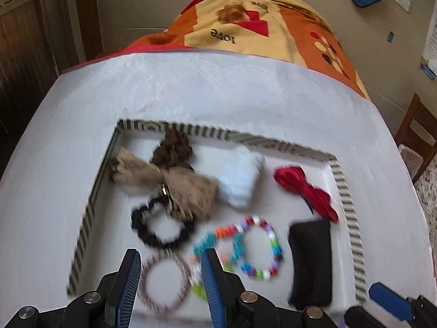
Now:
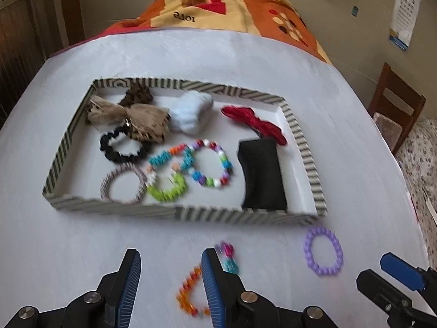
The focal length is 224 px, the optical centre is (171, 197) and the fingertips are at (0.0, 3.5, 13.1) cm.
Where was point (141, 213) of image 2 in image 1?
[186, 321]
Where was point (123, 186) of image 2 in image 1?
[162, 280]
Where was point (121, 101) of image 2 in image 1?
[154, 153]
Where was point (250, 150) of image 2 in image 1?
[303, 235]
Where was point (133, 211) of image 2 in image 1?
[177, 320]
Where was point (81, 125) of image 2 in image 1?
[104, 185]
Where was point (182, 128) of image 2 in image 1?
[232, 203]
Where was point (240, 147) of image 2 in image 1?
[291, 228]
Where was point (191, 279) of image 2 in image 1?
out of view
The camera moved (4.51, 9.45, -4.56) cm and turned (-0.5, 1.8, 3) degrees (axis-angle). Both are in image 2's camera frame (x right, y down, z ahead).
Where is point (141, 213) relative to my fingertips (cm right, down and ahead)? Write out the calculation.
In image 1: (186, 321)
Lens distortion: too large to triangulate
Depth ≈ 23.0 cm
Right of the camera = (x − centre x) × depth / focal length = (141 − 171) × 23.0 / 224 = -3.1 cm
Down from the camera = (y − centre y) × depth / focal length = (213 − 197) × 23.0 / 224 = 1.6 cm
Offset = (right, down, depth) − fingertips = (-3.1, 1.6, 23.0) − (0.0, 3.5, 13.1) = (-3.1, -1.9, 9.9) cm
If I closed now, would that point be between the fingertips? no
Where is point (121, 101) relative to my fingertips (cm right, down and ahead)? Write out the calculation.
In image 1: (154, 153)
Lens distortion: too large to triangulate
Depth ≈ 31.2 cm
Right of the camera ≈ -7.7 cm
Down from the camera ≈ -14.7 cm
Offset = (right, down, depth) − fingertips = (-7.7, -14.7, 31.2) − (0.0, 3.5, 13.1) = (-7.7, -18.2, 18.1) cm
If I closed now, would that point be between the fingertips? no
